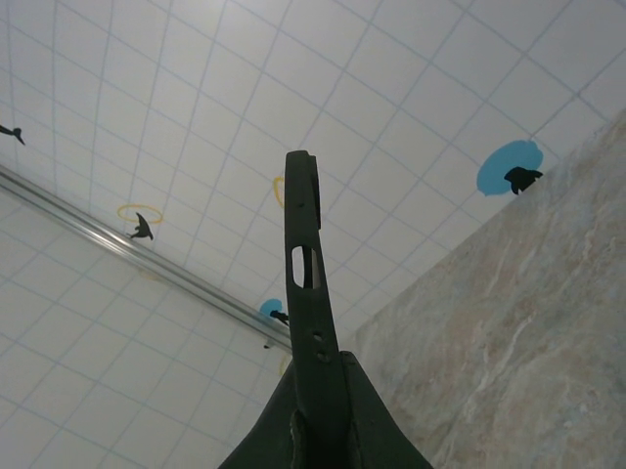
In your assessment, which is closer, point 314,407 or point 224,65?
point 314,407

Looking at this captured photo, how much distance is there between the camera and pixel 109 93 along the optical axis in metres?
0.596

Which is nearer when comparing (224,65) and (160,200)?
(224,65)

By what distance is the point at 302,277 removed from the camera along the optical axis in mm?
102

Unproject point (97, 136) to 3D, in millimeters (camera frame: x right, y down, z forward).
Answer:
(-380, -171, 658)

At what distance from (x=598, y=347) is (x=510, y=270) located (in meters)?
0.152

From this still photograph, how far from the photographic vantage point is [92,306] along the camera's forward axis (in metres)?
0.725

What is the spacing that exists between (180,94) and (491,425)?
565 mm

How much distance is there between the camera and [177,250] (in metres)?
0.793

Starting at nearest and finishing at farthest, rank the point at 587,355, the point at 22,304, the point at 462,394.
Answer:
1. the point at 587,355
2. the point at 462,394
3. the point at 22,304

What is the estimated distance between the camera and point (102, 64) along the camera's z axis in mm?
568

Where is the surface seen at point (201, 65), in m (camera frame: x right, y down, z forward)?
(-0.160, -0.234, 0.527)

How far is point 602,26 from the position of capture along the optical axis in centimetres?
37.7

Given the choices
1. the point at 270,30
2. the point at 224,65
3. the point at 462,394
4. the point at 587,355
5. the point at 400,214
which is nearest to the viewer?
the point at 587,355

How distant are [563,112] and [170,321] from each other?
2.440 feet

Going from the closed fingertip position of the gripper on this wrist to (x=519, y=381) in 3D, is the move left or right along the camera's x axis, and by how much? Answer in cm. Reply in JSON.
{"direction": "right", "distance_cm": 17.2}

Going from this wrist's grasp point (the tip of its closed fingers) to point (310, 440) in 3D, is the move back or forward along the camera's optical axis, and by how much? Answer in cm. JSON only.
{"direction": "back", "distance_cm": 2.4}

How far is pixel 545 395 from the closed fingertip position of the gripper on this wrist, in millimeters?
281

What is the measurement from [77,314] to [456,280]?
0.665 meters

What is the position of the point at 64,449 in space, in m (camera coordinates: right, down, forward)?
(-0.388, 0.330, 0.581)

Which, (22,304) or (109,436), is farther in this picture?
(22,304)

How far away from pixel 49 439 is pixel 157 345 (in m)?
0.212

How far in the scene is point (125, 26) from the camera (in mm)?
521

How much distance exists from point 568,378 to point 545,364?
26 millimetres

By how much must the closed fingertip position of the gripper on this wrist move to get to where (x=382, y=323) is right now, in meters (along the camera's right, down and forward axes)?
(0.113, 0.120, 0.571)

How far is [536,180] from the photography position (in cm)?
49.1

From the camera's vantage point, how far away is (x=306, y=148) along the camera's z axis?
1.840 feet
